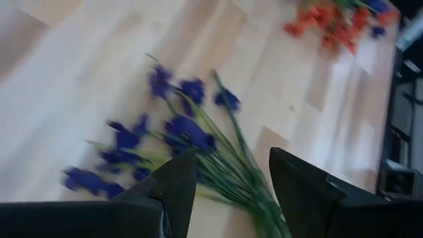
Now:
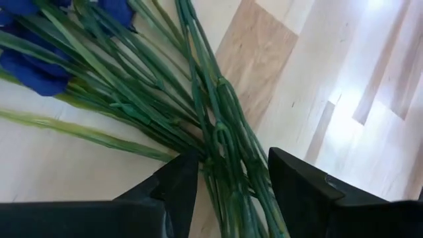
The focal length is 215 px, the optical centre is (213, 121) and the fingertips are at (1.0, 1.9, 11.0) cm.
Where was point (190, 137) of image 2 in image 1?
[243, 197]
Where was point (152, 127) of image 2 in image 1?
[227, 192]
